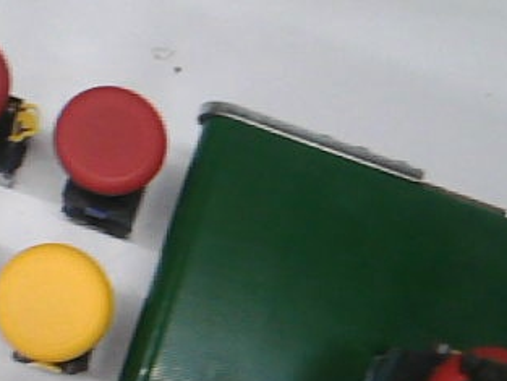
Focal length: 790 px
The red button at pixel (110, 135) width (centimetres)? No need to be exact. 4 centimetres.
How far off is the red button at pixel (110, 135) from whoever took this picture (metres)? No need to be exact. 0.27 metres.
